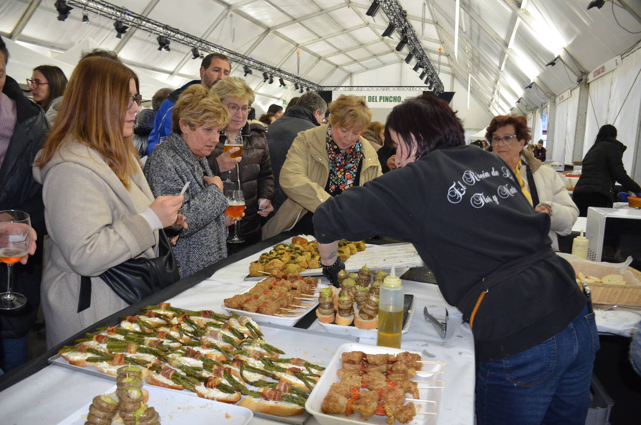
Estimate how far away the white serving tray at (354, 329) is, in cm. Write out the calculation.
Opposite edges: (316, 326), (414, 299)
Physical size ~ 39.9 cm
Size in pixels = sqrt((414 - 316)**2 + (326 - 299)**2) = 102 px
Focal length ~ 440 px
Depth = focal length * physical size / size in pixels = 440 * 39.9 / 102 = 172.1 cm
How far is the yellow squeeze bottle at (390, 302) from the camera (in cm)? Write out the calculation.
Opposite edges: (393, 266), (388, 347)
Physical size ~ 28.7 cm
Size in pixels = sqrt((393 - 388)**2 + (347 - 266)**2) = 81 px
Depth = focal length * physical size / size in pixels = 440 * 28.7 / 81 = 155.9 cm
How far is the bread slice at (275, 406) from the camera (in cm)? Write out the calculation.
Opposite edges: (238, 402), (303, 412)
Physical size ~ 18.4 cm
Size in pixels = sqrt((303 - 238)**2 + (412 - 402)**2) = 66 px
Depth = focal length * physical size / size in pixels = 440 * 18.4 / 66 = 122.7 cm
